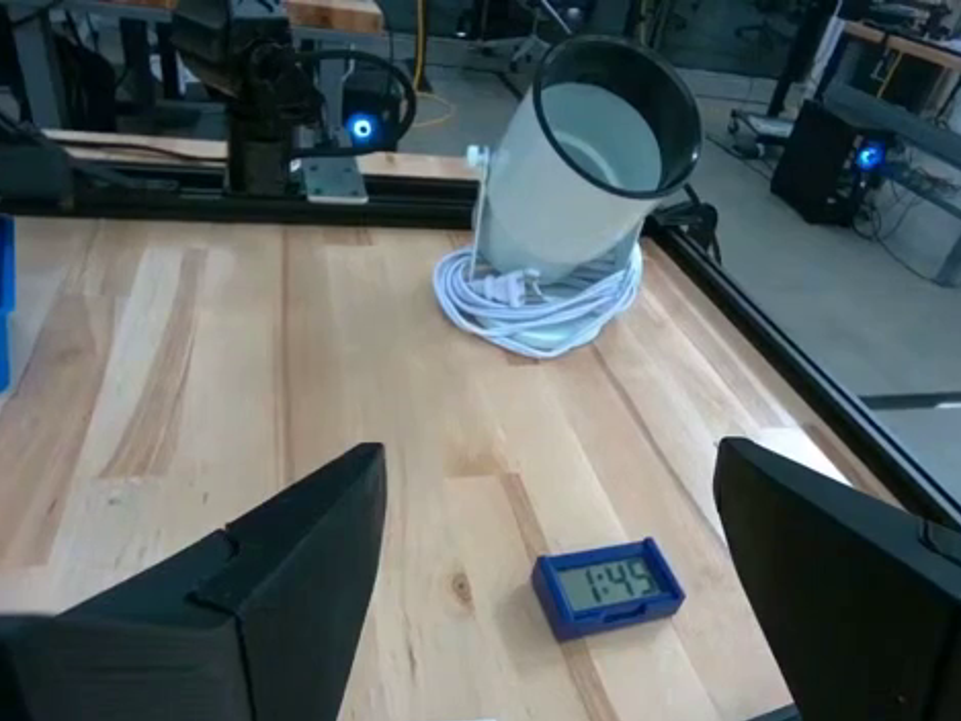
Query: If this image were a map with north pointing up, which of the tilted white cup at 585,175 or the small blue clock at 609,586 would lie further north?
Result: the tilted white cup
Query: Cropping slivers off the image's lower edge, which object is lost sooner, the small blue clock at 609,586 or the tilted white cup at 585,175?
Result: the small blue clock
